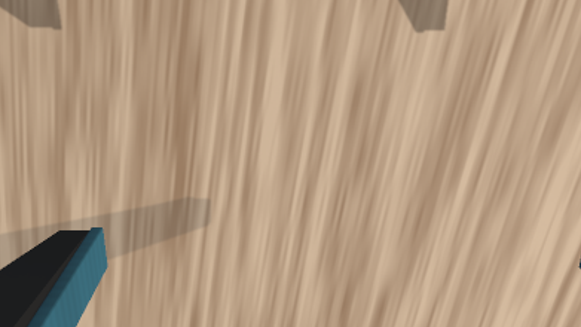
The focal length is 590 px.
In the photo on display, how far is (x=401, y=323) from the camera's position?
18.7 cm

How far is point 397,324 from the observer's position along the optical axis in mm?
187

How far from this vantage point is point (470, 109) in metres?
0.159

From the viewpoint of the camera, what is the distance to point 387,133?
0.162 metres

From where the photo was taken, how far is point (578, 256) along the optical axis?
177mm

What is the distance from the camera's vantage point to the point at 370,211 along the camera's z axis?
0.563 ft

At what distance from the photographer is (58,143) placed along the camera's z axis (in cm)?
16.4

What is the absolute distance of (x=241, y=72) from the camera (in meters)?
0.156

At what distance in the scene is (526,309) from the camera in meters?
0.184
